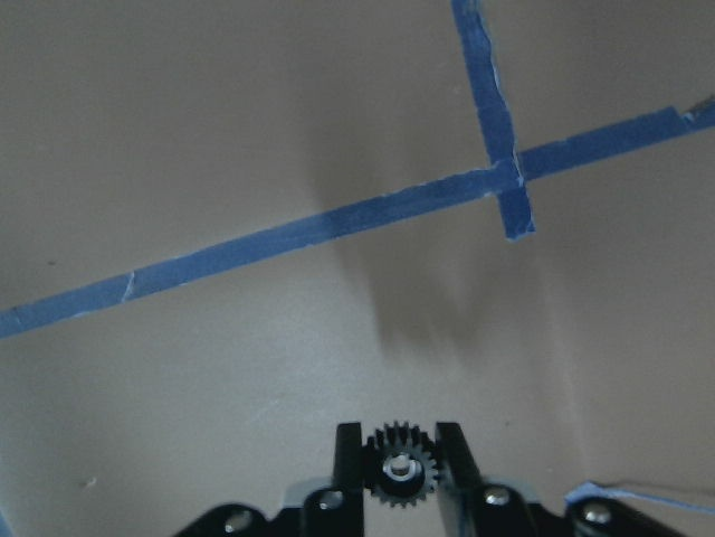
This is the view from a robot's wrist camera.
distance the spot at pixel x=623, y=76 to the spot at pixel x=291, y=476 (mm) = 185
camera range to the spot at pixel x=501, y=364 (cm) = 18.8
